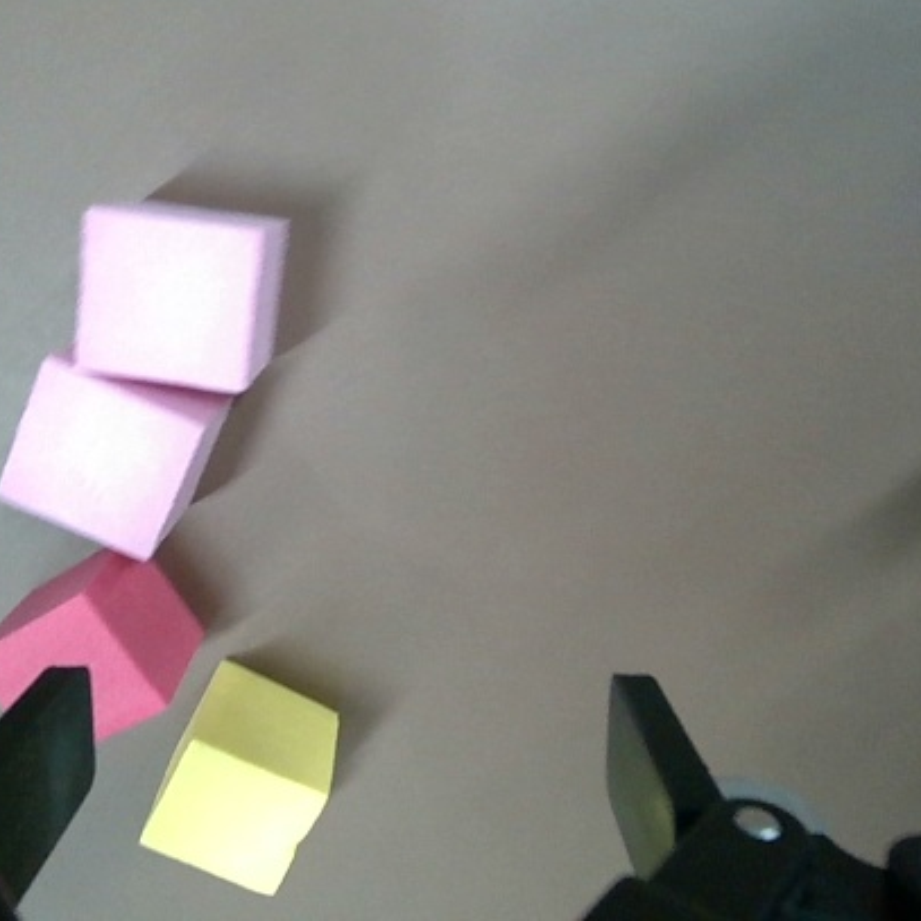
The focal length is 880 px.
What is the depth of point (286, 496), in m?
0.393
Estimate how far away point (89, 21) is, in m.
0.345
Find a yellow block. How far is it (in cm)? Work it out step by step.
Pixel: (243, 775)
Edge pixels: (178, 748), (318, 816)
Size in the image = √((318 − 178)² + (816 − 748)²) = 156 px
True size ≈ 6.5 cm
Depth = focal length × true size ÷ size in the image = 880 × 6.5 ÷ 156 = 36.7 cm
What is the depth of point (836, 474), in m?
0.388
